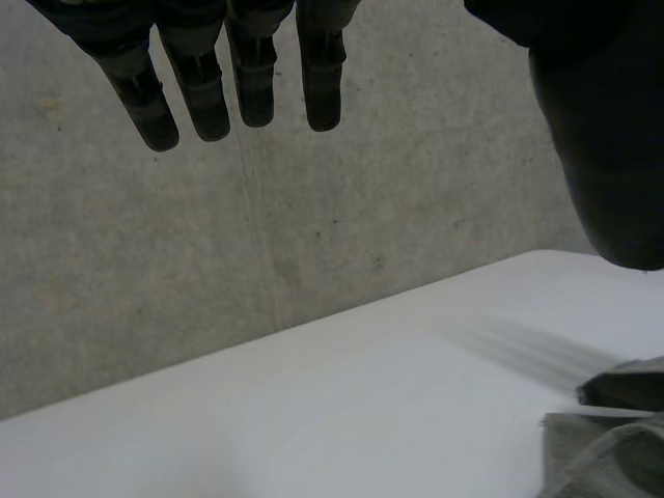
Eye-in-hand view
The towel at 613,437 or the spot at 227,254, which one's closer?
It looks like the towel at 613,437 is nearer.
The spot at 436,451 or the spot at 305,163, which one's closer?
It looks like the spot at 436,451 is nearer.
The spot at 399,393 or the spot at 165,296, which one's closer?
It looks like the spot at 399,393 is nearer.
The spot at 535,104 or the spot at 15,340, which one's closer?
It looks like the spot at 15,340 is nearer.
